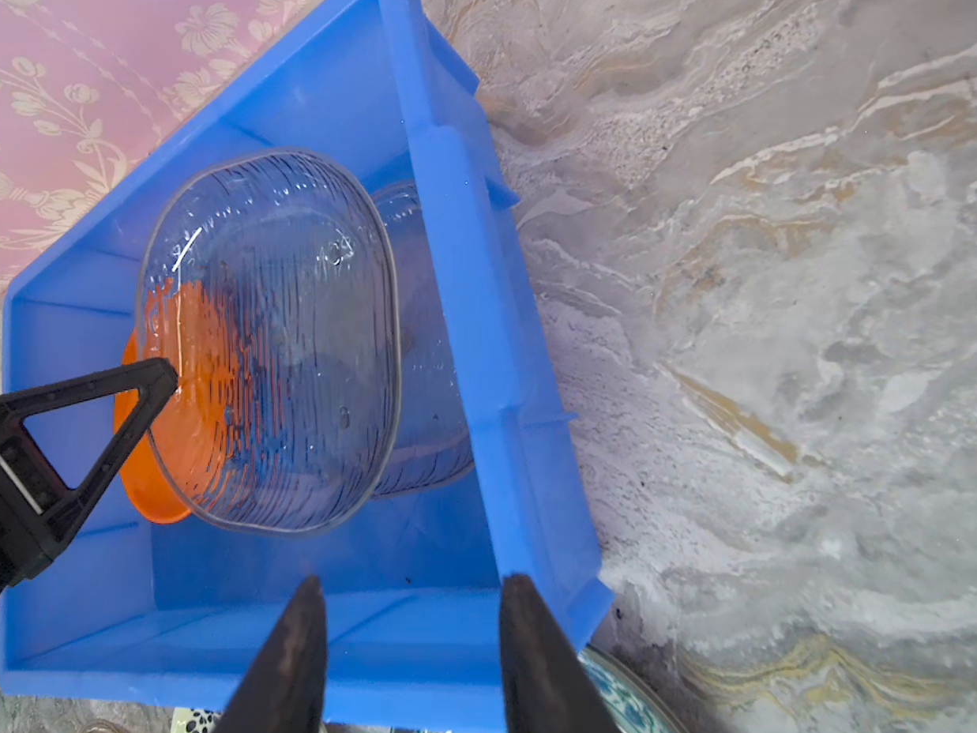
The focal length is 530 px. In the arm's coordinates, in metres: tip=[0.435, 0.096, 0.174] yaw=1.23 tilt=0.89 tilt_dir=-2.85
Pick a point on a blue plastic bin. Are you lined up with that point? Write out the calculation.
Blue plastic bin: pixel (366, 79)
Where the gripper would land if lowered vertically: (541, 542)
Gap right in the picture ≈ -0.082 m
Gap up in the picture ≈ 0.176 m
Picture right, in the arm's axes = (cos(yaw), sin(yaw)) = (cos(1.23), sin(1.23)) = (0.334, 0.942)
Picture up, in the arm's axes = (-sin(yaw), cos(yaw)) = (-0.942, 0.334)
Move = gap right · picture right + gap up · picture up = -0.082 · (0.334, 0.942) + 0.176 · (-0.942, 0.334) = (-0.193, -0.018) m
New position = tip + move = (0.435, 0.096) + (-0.193, -0.018) = (0.242, 0.078) m
Length of the move = √((-0.193)² + (-0.018)²) = 0.194 m
Lined up (within 0.02 m)? 0.194 ≥ 0.02, so no
